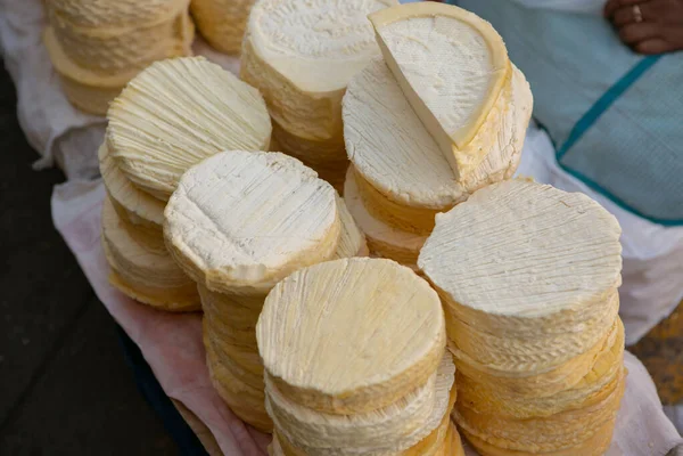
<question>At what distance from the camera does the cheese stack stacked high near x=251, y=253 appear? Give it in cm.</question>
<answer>98.4 centimeters.</answer>
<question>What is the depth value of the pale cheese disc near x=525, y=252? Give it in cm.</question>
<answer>96.4 centimeters.</answer>
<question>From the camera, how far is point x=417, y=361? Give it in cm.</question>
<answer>88.7 centimeters.</answer>
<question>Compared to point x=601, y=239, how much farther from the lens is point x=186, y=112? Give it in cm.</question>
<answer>18.8 centimeters.</answer>
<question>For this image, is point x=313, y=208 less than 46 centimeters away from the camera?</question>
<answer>No.</answer>
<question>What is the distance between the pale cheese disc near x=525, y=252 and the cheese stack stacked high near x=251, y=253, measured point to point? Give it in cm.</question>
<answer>23.9 centimeters.</answer>
